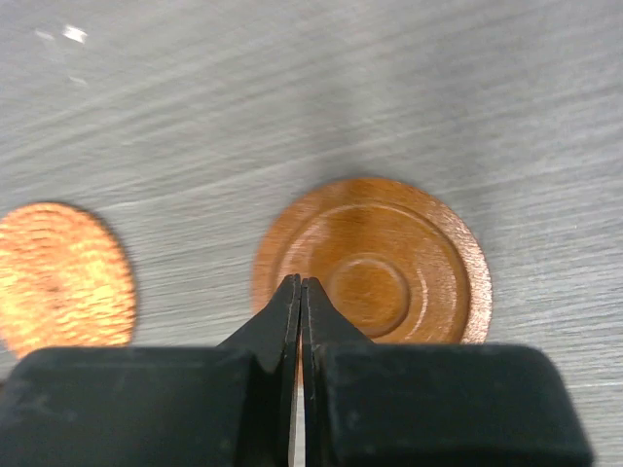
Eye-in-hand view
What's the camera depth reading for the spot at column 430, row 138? 0.169 m
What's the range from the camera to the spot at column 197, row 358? 0.034 m
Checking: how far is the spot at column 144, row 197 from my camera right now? 0.205 m
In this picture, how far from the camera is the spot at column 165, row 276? 0.209 m
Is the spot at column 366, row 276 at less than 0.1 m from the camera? No
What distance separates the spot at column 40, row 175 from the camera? 0.219 m
